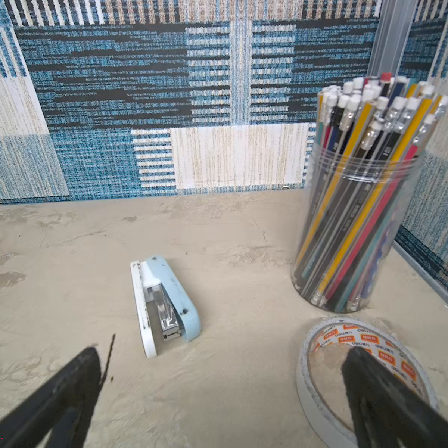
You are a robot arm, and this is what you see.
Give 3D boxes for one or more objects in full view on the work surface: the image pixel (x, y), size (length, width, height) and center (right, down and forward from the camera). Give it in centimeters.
- light blue stapler: [154, 279], [9.5, 4.9, 3.0], [-6.1, 7.3, 25.2] cm

